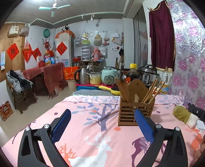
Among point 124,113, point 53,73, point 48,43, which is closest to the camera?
point 124,113

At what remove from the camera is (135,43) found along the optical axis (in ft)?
6.290

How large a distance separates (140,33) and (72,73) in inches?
91.25

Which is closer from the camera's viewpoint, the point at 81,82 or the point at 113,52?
the point at 81,82

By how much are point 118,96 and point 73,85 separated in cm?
159.5

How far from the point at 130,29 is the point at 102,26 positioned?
896mm

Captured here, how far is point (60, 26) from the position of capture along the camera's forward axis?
1965mm

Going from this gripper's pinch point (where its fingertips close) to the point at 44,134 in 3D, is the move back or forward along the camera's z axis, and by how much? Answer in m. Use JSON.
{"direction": "back", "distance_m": 0.082}

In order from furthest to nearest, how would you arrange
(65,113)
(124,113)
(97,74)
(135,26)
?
(135,26) → (97,74) → (124,113) → (65,113)

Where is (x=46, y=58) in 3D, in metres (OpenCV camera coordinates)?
(-1.216, -0.620, 1.312)

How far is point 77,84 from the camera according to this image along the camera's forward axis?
1.029 metres

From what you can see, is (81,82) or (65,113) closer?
(65,113)

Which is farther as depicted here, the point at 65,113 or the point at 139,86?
the point at 139,86

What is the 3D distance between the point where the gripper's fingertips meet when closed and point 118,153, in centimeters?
18.4

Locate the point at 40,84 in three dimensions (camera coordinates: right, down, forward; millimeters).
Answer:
(-1859, -75, 1790)

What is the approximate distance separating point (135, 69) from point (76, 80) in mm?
848

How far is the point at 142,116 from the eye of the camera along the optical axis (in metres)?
0.086

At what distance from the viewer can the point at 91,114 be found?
1.314 ft

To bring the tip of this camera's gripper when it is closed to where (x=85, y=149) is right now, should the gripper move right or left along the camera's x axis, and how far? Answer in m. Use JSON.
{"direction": "left", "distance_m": 0.057}

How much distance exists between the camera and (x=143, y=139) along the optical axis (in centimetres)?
22.2

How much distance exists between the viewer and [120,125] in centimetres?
31.5

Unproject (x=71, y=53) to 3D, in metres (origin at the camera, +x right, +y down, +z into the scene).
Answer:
(-1.011, -1.100, 2.204)

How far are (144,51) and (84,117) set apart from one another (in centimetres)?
245.1

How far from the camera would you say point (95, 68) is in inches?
86.28

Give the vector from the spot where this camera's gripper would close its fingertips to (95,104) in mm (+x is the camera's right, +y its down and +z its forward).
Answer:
(-51, 77, 384)

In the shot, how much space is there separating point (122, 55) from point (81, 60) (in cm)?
120.8

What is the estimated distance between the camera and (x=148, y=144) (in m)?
0.189
